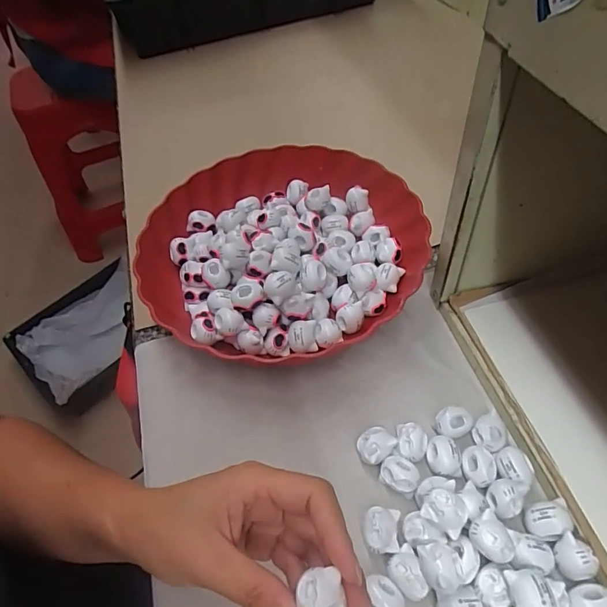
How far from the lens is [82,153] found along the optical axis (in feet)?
4.93

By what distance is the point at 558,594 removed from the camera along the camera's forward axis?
244mm

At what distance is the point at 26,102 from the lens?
48.64 inches

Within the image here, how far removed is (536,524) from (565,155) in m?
0.22

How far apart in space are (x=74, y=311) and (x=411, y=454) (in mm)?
1184

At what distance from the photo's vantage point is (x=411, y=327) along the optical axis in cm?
37.9

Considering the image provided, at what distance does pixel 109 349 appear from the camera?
1.21 m

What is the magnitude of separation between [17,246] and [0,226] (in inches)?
2.60

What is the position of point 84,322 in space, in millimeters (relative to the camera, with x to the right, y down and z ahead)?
(-597, 53, 1229)

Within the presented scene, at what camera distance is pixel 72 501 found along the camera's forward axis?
0.26 meters

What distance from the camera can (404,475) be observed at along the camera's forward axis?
0.942 feet

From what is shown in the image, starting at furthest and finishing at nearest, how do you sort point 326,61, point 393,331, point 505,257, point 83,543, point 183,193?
1. point 326,61
2. point 183,193
3. point 393,331
4. point 505,257
5. point 83,543

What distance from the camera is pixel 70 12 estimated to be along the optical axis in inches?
34.75

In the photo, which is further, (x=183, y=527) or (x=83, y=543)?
(x=83, y=543)

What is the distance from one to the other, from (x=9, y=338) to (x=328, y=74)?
40.29 inches

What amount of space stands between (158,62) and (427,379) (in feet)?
2.11

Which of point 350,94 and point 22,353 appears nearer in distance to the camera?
point 350,94

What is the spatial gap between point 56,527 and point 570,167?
0.37 metres

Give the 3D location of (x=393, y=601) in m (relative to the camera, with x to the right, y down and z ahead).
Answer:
(0.050, 0.166, 0.251)

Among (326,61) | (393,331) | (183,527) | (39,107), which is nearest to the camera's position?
(183,527)

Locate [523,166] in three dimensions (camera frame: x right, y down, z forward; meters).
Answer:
(0.132, -0.082, 0.270)

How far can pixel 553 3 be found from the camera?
175 mm

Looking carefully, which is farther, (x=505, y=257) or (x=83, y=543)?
(x=505, y=257)
